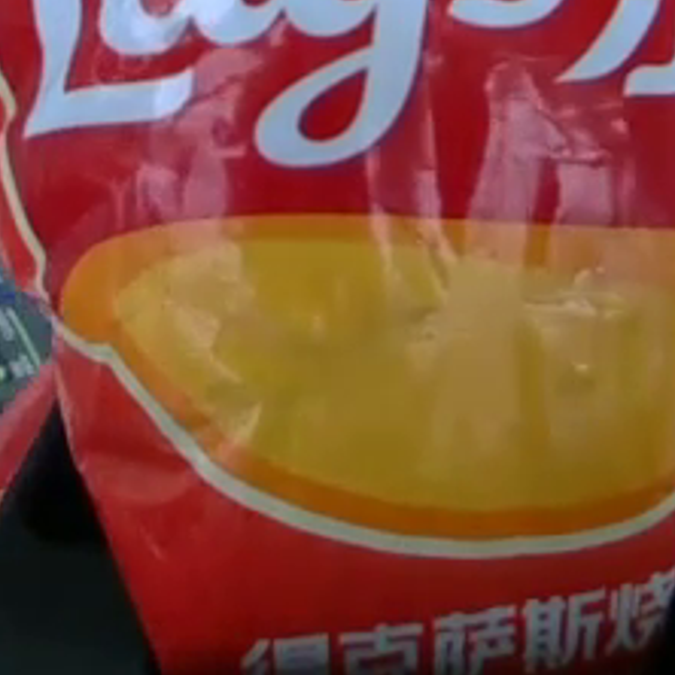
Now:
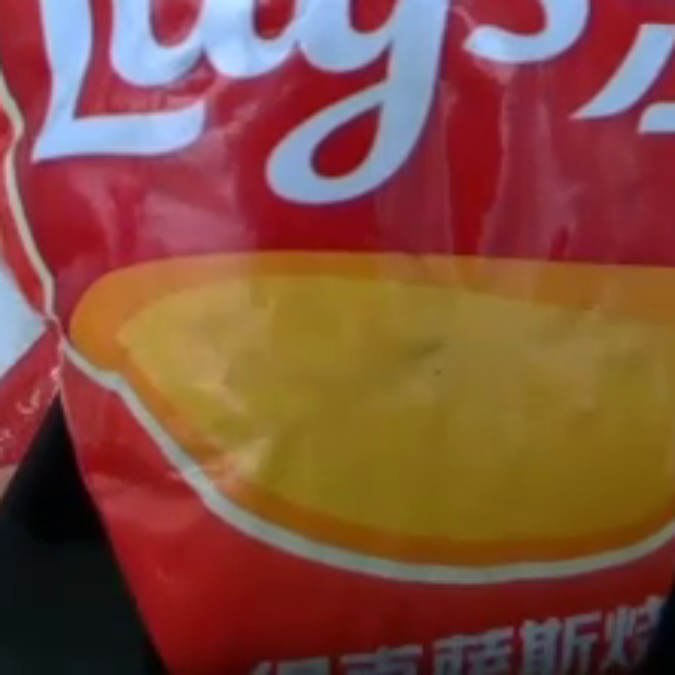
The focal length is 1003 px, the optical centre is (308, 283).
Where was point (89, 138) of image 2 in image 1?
moved
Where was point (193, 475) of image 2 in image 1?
moved
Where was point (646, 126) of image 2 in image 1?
moved
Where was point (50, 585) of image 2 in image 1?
on the gripper
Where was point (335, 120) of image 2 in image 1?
moved
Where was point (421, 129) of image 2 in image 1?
moved
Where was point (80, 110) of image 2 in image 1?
moved
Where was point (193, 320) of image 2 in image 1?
moved
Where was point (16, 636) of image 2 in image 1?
on the gripper
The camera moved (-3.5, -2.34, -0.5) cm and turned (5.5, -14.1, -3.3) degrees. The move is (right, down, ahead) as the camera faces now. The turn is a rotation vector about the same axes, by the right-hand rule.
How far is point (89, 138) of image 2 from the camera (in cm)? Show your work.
Match in image 1: it moved, so can't triangulate
Estimated depth: about 6.0 cm
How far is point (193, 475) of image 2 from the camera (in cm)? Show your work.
Match in image 1: it moved, so can't triangulate
Estimated depth: about 6.4 cm
